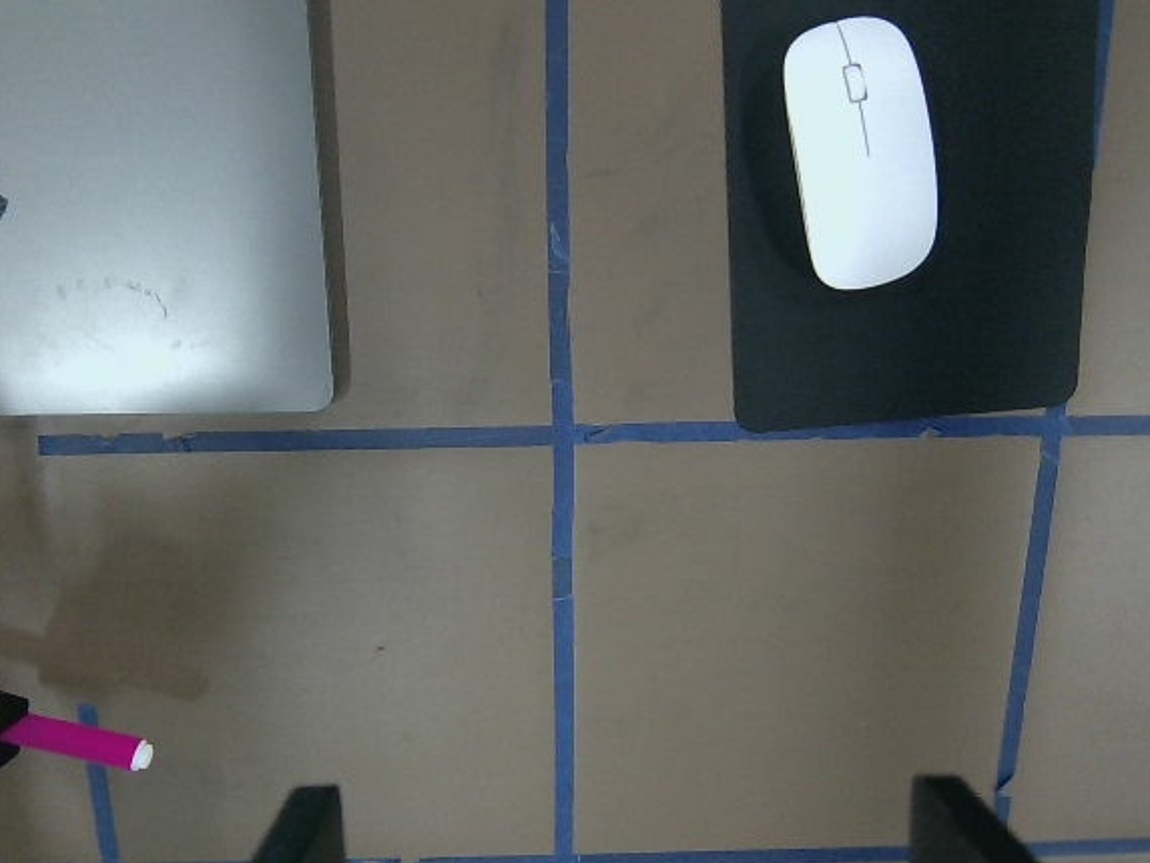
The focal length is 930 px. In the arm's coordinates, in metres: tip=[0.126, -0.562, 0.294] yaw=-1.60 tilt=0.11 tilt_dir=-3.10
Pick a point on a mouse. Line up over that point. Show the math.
Mouse: at (853, 79)
Spot straight below the gripper: (574, 464)
Error right in the picture ≈ 0.117 m
Error up in the picture ≈ 0.168 m
Picture right, in the arm's axes = (cos(yaw), sin(yaw)) = (cos(-1.60), sin(-1.60)) = (-0.029, -1.000)
Picture up, in the arm's axes = (-sin(yaw), cos(yaw)) = (1.000, -0.029)
Move = error right · picture right + error up · picture up = 0.117 · (-0.029, -1.000) + 0.168 · (1.000, -0.029) = (0.165, -0.122) m
Goal = tip + move = (0.126, -0.562) + (0.165, -0.122) = (0.291, -0.684) m
Length of the move = √(0.165² + (-0.122)²) = 0.205 m
Lined up before moving (within 0.02 m)? 0.205 ≥ 0.02, so no
